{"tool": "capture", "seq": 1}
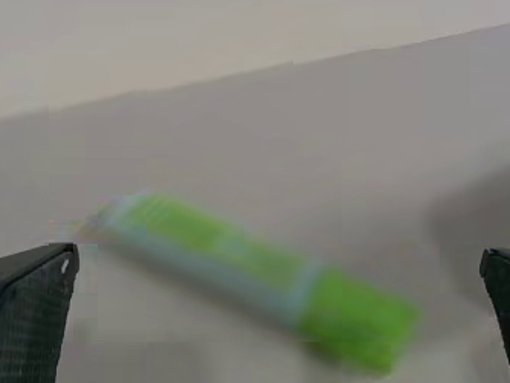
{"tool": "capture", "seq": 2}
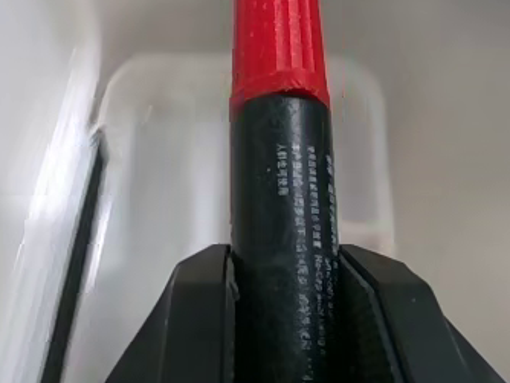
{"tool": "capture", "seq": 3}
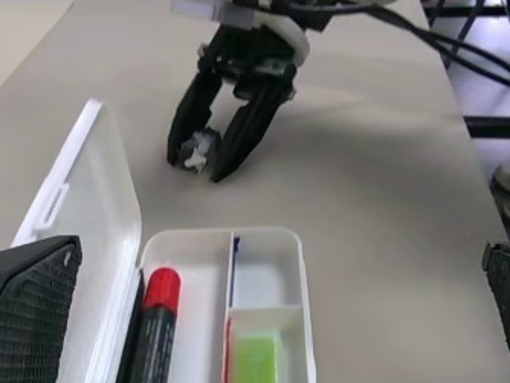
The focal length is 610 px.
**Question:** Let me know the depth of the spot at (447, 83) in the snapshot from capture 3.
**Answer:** 0.519 m

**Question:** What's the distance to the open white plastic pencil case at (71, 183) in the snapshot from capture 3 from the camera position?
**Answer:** 0.244 m

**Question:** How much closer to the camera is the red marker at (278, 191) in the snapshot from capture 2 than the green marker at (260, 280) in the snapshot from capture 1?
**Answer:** 0.119 m

